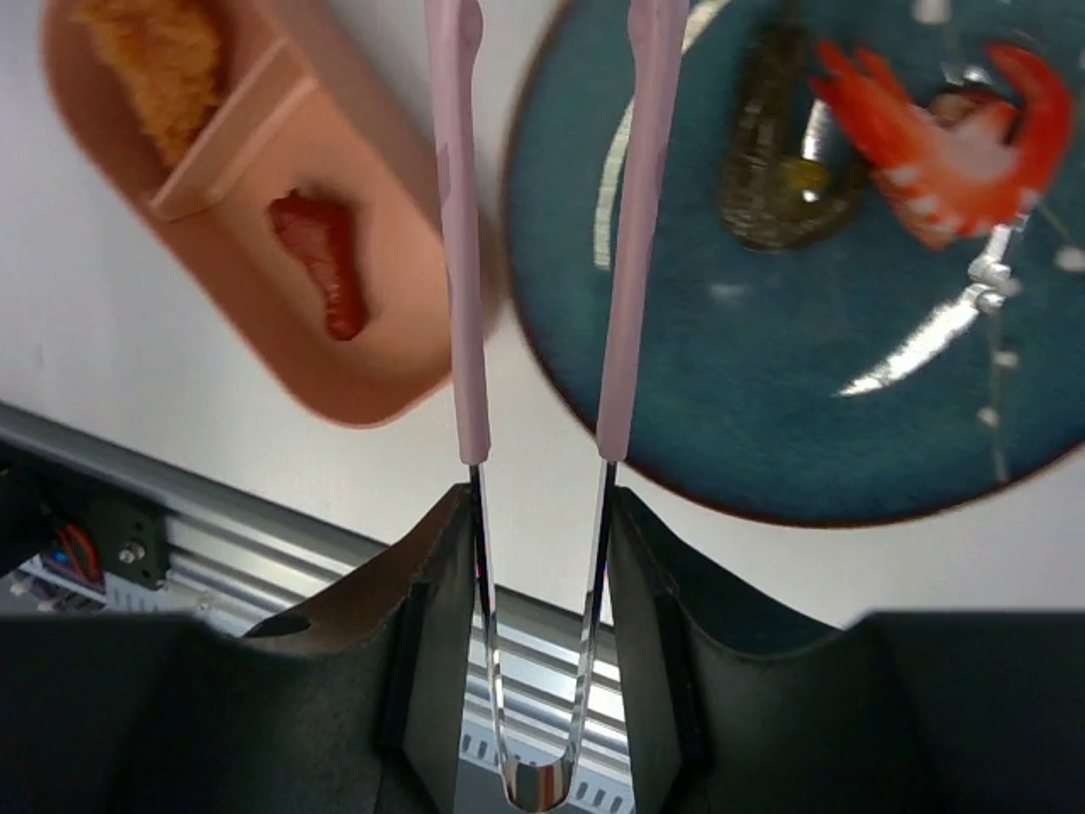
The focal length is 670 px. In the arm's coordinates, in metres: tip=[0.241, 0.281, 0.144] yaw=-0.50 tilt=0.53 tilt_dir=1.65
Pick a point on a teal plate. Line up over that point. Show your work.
Teal plate: at (758, 340)
Where the gripper would land: (641, 339)
Gap right in the image ≈ 0.042 m
Gap up in the image ≈ 0.002 m
Image right, in the arm's axes = (cos(yaw), sin(yaw)) = (cos(-0.50), sin(-0.50)) = (0.878, -0.479)
Image up, in the arm's axes = (-sin(yaw), cos(yaw)) = (0.479, 0.878)
Move = gap right * image right + gap up * image up = 0.042 * (0.878, -0.479) + 0.002 * (0.479, 0.878) = (0.038, -0.018) m
New position = tip + move = (0.241, 0.281) + (0.038, -0.018) = (0.279, 0.263) m
Distance to move = sqrt(0.038^2 + (-0.018)^2) = 0.042 m
Lined up already (within 0.02 m)? 0.042 >= 0.02, so no
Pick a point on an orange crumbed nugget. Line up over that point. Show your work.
Orange crumbed nugget: at (160, 43)
Where the gripper would land: (641, 339)
Gap right in the image ≈ -0.172 m
Gap up in the image ≈ 0.103 m
Image right, in the arm's axes = (cos(yaw), sin(yaw)) = (cos(-0.50), sin(-0.50)) = (0.878, -0.479)
Image up, in the arm's axes = (-sin(yaw), cos(yaw)) = (0.479, 0.878)
Move = gap right * image right + gap up * image up = -0.172 * (0.878, -0.479) + 0.103 * (0.479, 0.878) = (-0.102, 0.173) m
New position = tip + move = (0.241, 0.281) + (-0.102, 0.173) = (0.139, 0.454) m
Distance to move = sqrt((-0.102)^2 + 0.173^2) = 0.201 m
Lined up already (within 0.02 m)? 0.201 >= 0.02, so no
